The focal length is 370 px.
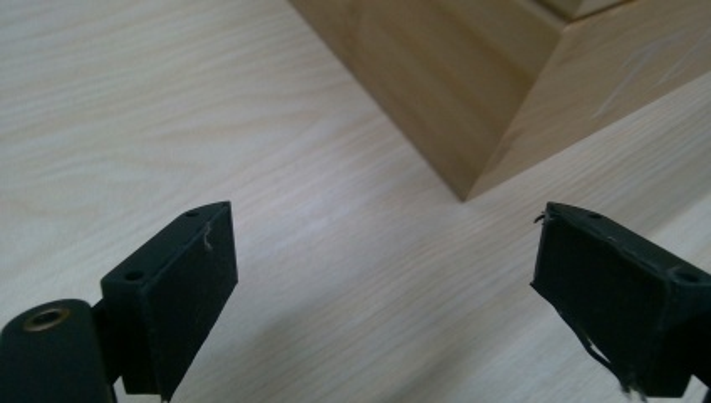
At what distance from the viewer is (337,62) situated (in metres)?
0.189

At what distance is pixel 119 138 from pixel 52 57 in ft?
0.225

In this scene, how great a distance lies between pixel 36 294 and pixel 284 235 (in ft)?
0.269

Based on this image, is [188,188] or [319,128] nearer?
[188,188]

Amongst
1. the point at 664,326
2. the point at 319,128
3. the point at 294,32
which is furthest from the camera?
the point at 294,32

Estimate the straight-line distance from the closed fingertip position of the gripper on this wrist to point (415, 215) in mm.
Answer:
33

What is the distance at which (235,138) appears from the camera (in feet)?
0.519

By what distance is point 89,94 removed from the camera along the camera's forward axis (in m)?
0.166

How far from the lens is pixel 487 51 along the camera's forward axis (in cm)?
10.6

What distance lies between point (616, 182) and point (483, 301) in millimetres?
89

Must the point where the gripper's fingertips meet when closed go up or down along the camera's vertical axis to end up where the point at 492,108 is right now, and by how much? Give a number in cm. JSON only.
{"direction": "up", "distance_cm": 3.7}

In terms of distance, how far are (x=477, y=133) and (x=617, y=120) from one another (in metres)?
0.107

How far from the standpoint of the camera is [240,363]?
0.365 feet

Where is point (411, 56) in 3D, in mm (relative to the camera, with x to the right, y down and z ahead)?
(21, -55, 138)

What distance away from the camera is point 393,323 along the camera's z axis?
0.121 m

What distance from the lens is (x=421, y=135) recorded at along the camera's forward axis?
0.153 m

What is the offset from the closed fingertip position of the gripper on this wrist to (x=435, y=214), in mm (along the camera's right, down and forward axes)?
(22, -3, 31)

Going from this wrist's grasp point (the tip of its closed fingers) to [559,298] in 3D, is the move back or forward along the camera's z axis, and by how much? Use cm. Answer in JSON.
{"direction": "back", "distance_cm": 2.8}

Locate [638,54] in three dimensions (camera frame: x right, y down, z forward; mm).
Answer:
(97, -51, 125)

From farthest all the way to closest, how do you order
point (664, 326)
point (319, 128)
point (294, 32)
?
1. point (294, 32)
2. point (319, 128)
3. point (664, 326)

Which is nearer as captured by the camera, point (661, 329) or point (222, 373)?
point (661, 329)

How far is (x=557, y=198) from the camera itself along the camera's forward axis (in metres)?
0.152

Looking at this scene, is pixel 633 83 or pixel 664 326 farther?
pixel 633 83

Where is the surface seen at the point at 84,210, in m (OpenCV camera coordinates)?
(-0.101, 0.003, 0.135)

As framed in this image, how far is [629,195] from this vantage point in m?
0.156

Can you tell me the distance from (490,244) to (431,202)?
0.090 ft

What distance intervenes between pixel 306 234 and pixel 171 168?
63mm
